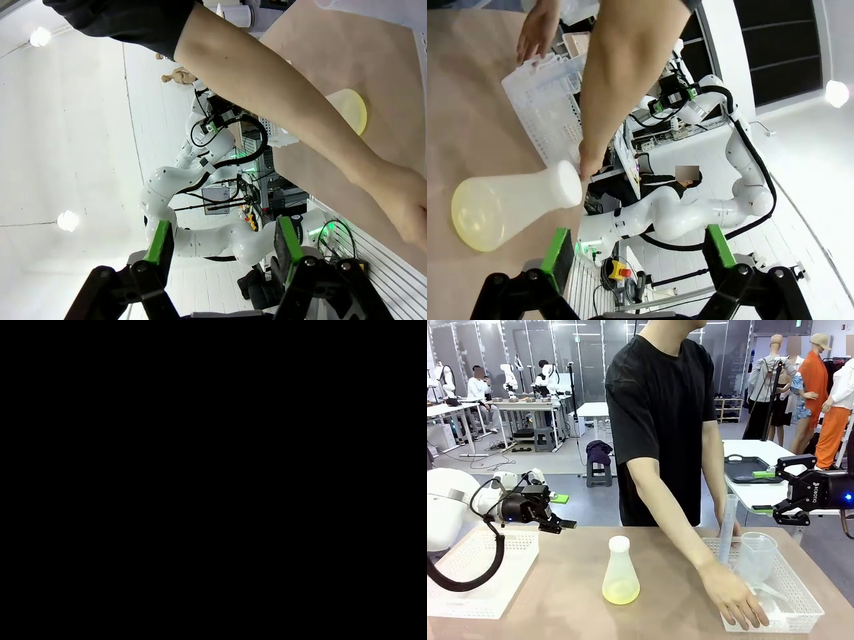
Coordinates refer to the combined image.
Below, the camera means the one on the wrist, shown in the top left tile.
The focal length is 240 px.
> depth of the point at <103, 117>
(in feet) No need to be exact. Reply in plain English.
13 ft.
> What's the camera's distance to the point at <19, 271>? (in feet) No need to be exact. Reply in plain English.
It's roughly 10 ft from the lens.
> Are the camera and the point at <191, 270> separated by more than 30 ft? Reply YES or NO.
NO
